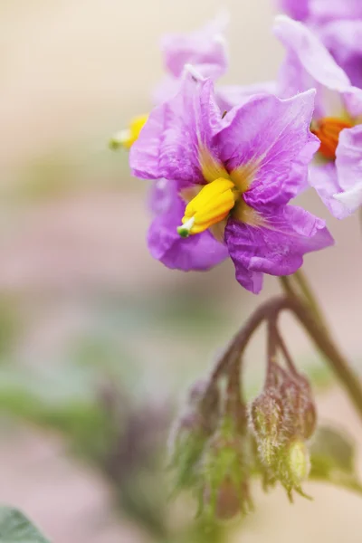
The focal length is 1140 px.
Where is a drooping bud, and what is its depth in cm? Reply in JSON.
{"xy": [284, 430], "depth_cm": 14.5}
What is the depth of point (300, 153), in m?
0.129
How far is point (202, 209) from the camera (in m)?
0.133
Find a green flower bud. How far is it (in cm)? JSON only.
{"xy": [193, 433], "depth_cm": 15.7}
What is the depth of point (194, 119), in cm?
13.5
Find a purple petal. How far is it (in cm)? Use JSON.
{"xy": [270, 146], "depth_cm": 13.2}
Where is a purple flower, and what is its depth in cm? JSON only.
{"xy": [230, 183], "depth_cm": 13.7}
